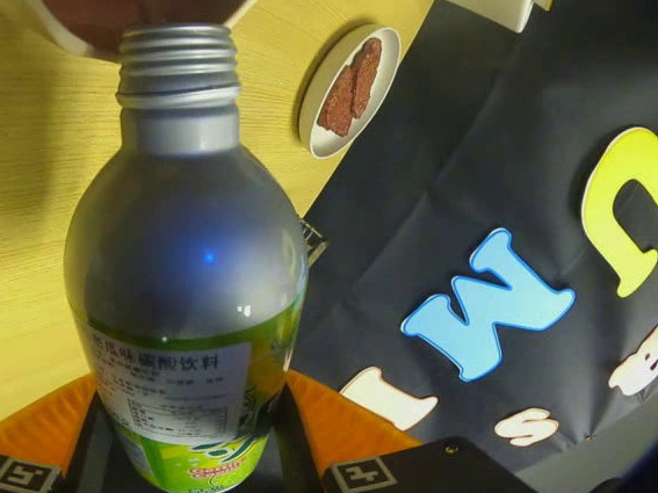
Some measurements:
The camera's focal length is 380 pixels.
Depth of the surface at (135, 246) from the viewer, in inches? approx. 2.7 inches
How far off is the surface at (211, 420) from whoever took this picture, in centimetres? approx. 9.6 centimetres
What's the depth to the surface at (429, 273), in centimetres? approx. 79.9 centimetres
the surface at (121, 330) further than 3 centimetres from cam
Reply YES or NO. YES
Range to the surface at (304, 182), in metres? approx. 0.585 metres
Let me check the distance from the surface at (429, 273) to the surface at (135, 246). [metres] approx. 0.778 metres
